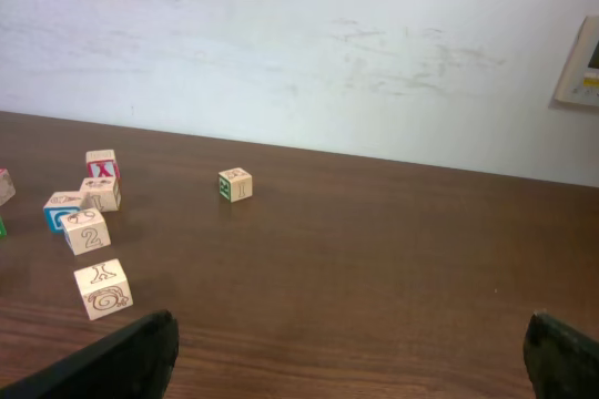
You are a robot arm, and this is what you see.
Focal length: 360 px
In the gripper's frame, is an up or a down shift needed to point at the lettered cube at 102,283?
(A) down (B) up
A
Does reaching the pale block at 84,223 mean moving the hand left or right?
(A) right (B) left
B
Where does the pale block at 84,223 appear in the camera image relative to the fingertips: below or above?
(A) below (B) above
B
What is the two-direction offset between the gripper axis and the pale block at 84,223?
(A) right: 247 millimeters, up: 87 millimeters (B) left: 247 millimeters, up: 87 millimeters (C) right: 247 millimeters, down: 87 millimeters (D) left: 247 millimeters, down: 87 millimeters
D
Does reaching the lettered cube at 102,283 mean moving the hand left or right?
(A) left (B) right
A
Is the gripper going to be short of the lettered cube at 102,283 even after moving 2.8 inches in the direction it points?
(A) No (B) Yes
B
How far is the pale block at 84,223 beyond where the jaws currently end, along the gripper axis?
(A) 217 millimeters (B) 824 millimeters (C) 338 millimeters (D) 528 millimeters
A
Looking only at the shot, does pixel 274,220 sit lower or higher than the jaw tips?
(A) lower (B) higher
B
